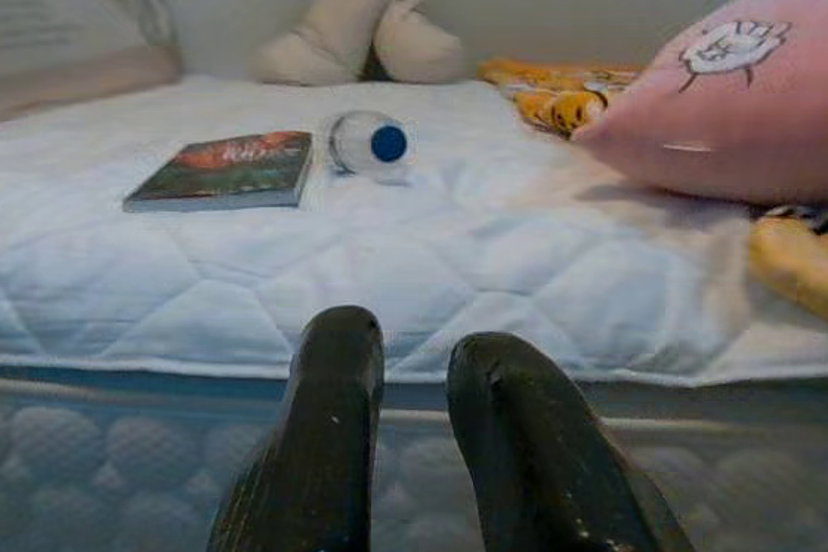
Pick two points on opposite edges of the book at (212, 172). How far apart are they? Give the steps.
Actual span ≈ 14.2 cm
Edge pixels: (153, 175), (309, 168)
Apparent span = √((309 - 153)² + (175 - 168)²) = 156 px
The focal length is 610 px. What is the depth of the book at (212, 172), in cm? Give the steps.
Distance from the camera = focal length × actual span / apparent span = 610 × 14.2 / 156 = 55.5 cm
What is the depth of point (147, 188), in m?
0.505
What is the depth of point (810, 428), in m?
0.368
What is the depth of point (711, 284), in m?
0.398
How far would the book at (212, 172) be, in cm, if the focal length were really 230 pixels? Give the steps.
Distance from the camera = focal length × actual span / apparent span = 230 × 14.2 / 156 = 20.9 cm
